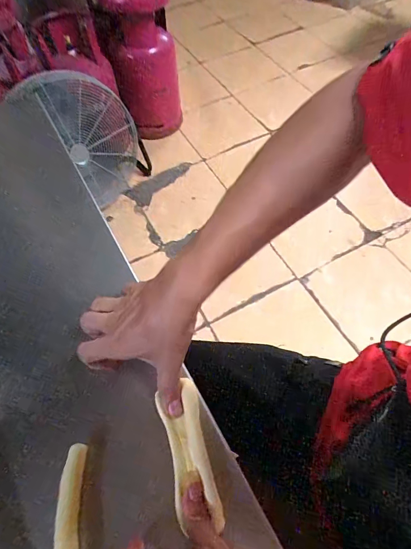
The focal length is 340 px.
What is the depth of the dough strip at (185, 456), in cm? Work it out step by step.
Edge pixels: (186, 377), (217, 533)
Actual span ≈ 13.9 cm
Span in pixels = sqrt((217 - 186)^2 + (533 - 377)^2) = 159 px
Depth = focal length * actual span / span in pixels = 340 * 13.9 / 159 = 29.7 cm
